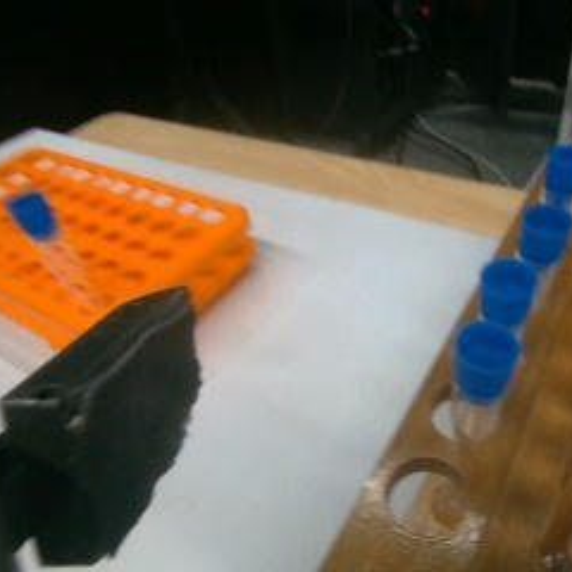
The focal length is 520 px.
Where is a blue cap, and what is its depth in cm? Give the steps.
Pixel: (485, 339)
Endpoints: (483, 404), (488, 323)
Span in pixels = √((488 − 483)² + (404 − 323)²) = 81 px
Physical span ≈ 2.1 cm
Depth = focal length × physical span ÷ span in pixels = 520 × 2.1 ÷ 81 = 13.5 cm
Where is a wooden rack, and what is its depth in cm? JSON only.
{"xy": [558, 427], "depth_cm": 23.1}
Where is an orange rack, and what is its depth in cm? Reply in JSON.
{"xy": [156, 237], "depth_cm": 31.5}
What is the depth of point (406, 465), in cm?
15.2
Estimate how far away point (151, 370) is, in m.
0.076
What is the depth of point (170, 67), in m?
1.526
